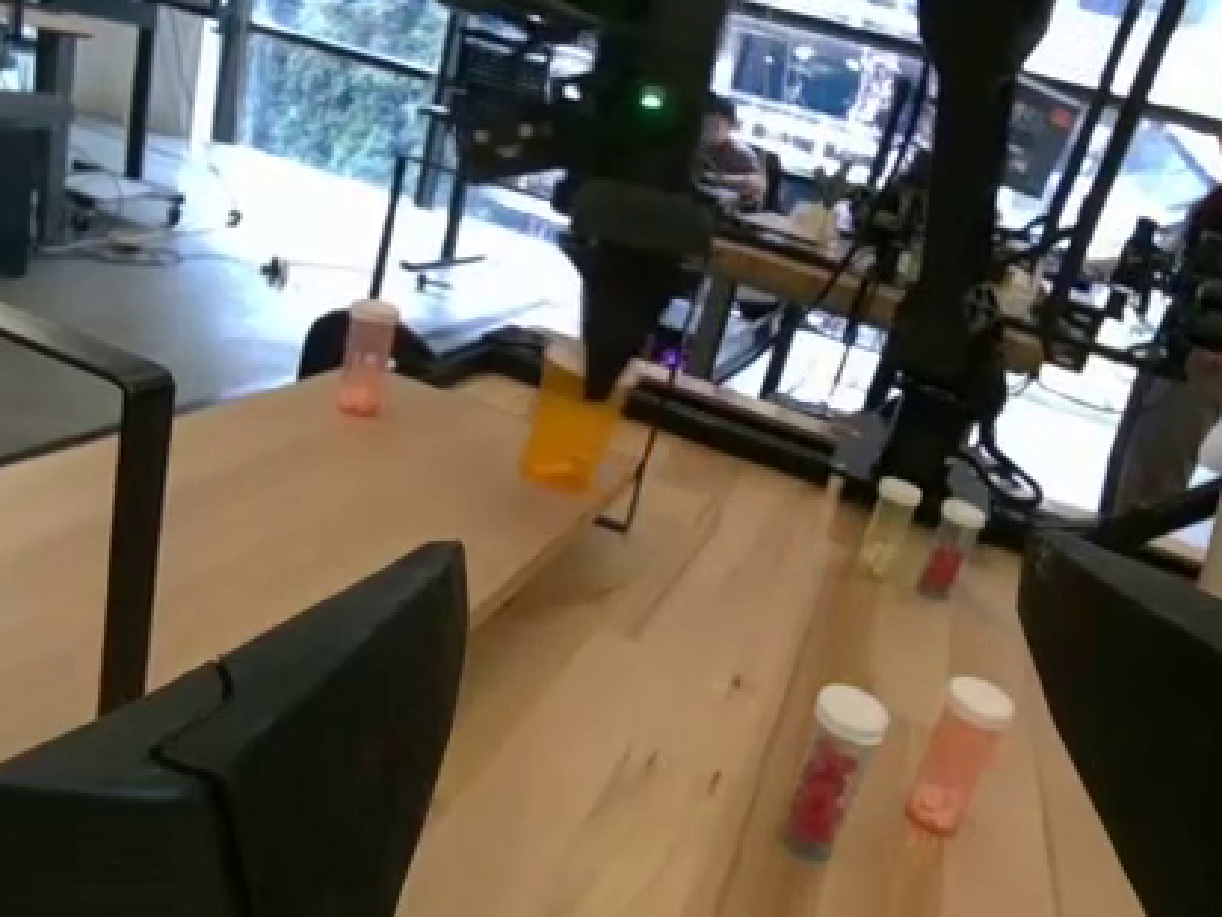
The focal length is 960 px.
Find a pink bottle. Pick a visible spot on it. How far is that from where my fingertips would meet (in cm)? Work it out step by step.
Where the fingertips would meet: pixel (743, 583), depth ≈ 11.0 cm
Pink bottle: pixel (977, 714), depth ≈ 38.1 cm
Forward = object depth - fingertip depth = 38.1 - 11.0 = 27.1 cm
Right of the fingertips ≈ 11.9 cm
Down from the fingertips ≈ 10.0 cm
Total distance = √(forward² + right² + down²) = √(27.1² + 11.9² + 10.0²) = 31.2 cm
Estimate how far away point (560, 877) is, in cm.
32.1
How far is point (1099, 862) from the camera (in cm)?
39.8
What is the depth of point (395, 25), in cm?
383.0
